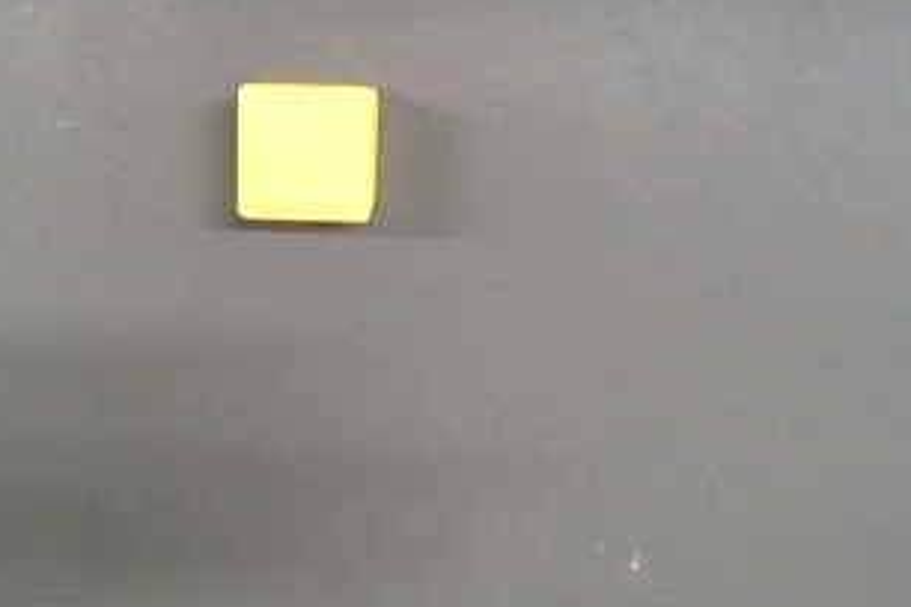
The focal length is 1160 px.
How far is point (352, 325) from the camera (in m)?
0.49
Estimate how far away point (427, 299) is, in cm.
48.8
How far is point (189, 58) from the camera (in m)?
0.47
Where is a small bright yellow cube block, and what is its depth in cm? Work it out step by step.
Position in the image: (302, 138)
Opposite edges: (239, 154), (376, 154)
Apparent size = 376 − 239 = 137 px
Real size ≈ 5.1 cm
Distance = focal length × real size ÷ apparent size = 1160 × 5.1 ÷ 137 = 43.2 cm
